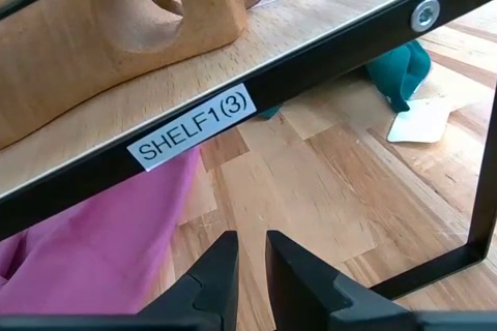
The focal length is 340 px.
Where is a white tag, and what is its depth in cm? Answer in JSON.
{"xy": [229, 108], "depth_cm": 8.2}
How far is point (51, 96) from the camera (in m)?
0.097
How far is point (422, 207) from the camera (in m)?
0.199
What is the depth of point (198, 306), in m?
0.060
